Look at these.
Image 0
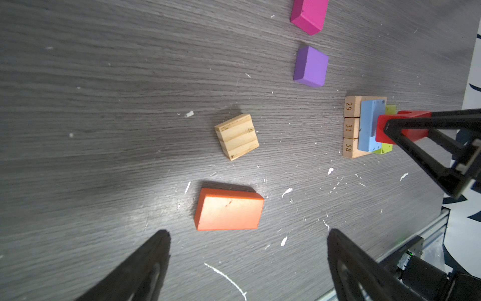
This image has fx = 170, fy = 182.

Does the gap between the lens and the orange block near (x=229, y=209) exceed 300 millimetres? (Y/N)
N.
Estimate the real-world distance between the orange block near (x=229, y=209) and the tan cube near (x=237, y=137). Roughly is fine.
61 millimetres.
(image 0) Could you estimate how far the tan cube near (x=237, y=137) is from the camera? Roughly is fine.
142 millimetres.
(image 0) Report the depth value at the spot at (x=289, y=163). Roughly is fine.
192 millimetres.
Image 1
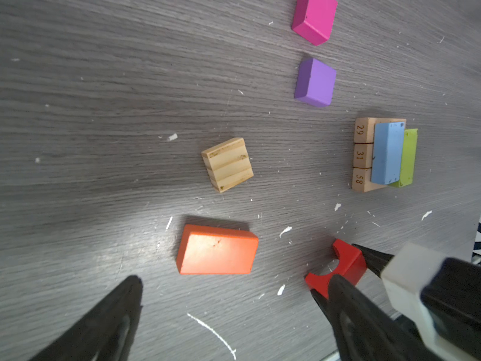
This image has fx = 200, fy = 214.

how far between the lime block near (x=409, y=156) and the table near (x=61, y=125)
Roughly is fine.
314 millimetres.
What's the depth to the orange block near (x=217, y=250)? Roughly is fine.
153 millimetres.
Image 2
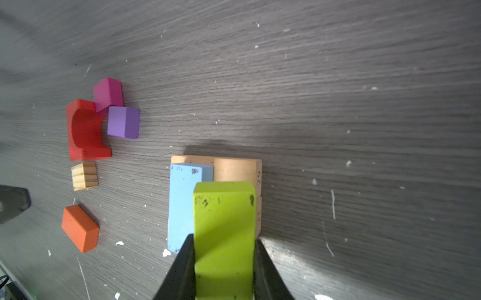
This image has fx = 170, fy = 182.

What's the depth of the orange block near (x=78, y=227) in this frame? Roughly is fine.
209 millimetres.
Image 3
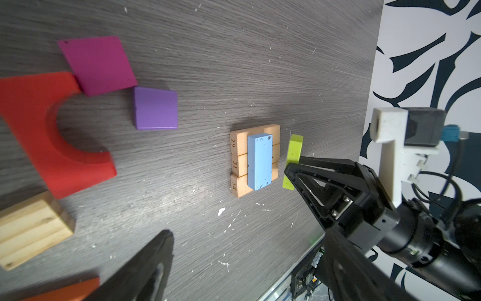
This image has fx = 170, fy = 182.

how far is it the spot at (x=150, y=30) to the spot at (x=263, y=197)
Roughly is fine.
227 millimetres.
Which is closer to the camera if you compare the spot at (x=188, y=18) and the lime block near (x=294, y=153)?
The spot at (x=188, y=18).
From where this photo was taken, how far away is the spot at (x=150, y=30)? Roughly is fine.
132 millimetres.
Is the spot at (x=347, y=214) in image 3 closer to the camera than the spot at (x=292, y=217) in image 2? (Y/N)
N.
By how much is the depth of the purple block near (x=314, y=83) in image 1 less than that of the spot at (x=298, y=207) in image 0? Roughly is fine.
42 millimetres.
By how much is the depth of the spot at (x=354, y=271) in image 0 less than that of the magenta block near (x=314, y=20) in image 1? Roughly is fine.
87 millimetres.
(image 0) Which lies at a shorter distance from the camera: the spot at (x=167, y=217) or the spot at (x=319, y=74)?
The spot at (x=167, y=217).
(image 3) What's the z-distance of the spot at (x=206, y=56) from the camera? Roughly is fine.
164 millimetres.
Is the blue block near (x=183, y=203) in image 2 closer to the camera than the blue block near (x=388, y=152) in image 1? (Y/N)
Y.
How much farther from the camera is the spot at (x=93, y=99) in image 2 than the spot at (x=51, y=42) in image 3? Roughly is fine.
119 millimetres.
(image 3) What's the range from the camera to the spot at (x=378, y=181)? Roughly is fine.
191 millimetres.
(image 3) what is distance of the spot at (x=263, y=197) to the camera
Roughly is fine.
258 millimetres.
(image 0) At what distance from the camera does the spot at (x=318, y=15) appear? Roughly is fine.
161 millimetres.
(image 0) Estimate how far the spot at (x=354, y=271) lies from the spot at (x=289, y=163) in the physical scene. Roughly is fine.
125 millimetres.
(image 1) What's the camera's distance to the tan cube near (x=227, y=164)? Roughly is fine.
143 millimetres.
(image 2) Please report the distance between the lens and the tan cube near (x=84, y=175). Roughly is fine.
205 millimetres.
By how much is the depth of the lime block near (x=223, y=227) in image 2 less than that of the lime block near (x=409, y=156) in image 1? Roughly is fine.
154 millimetres.
